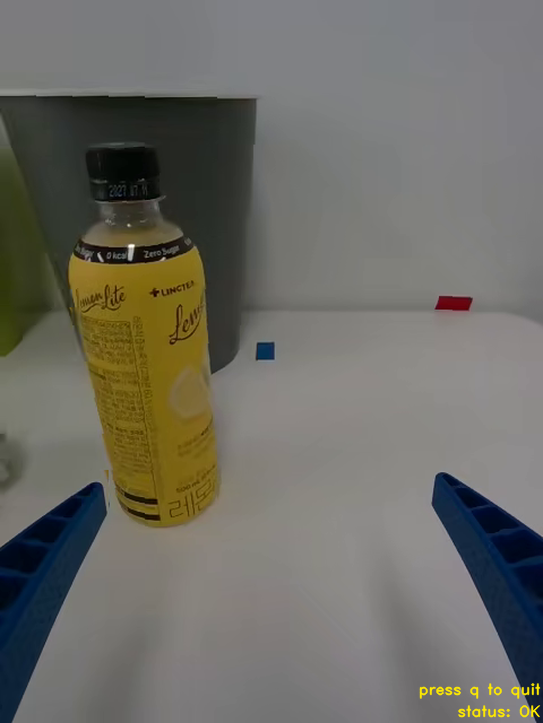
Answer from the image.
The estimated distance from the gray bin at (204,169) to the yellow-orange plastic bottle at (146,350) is 17.2 cm.
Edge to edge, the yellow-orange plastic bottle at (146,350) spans 6.0 cm.
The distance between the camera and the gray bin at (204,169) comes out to 31.4 cm.
